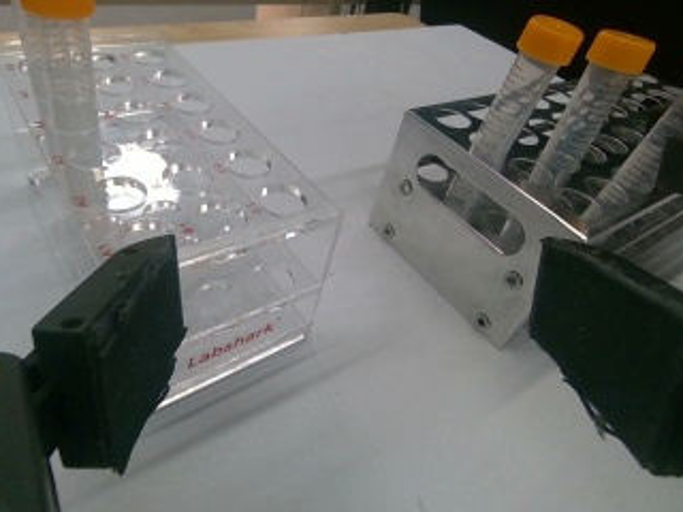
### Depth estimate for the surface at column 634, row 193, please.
roughly 21 centimeters

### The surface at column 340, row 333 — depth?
roughly 21 centimeters

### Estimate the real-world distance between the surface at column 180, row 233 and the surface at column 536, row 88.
roughly 15 centimeters

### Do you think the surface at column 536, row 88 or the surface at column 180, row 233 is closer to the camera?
the surface at column 180, row 233

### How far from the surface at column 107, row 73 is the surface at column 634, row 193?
roughly 24 centimeters

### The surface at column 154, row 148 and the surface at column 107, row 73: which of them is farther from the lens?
the surface at column 107, row 73

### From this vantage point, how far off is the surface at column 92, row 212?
roughly 14 centimeters

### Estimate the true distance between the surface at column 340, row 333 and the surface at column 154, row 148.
roughly 11 centimeters

